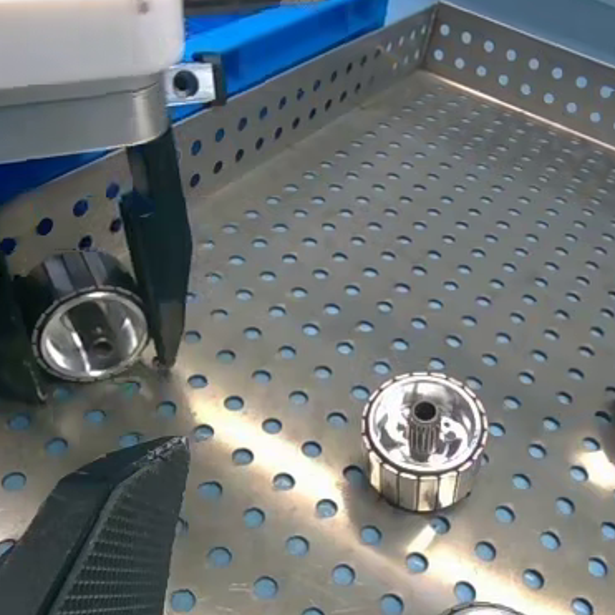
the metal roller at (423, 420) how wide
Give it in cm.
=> 3.7
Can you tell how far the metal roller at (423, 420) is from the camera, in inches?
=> 7.8
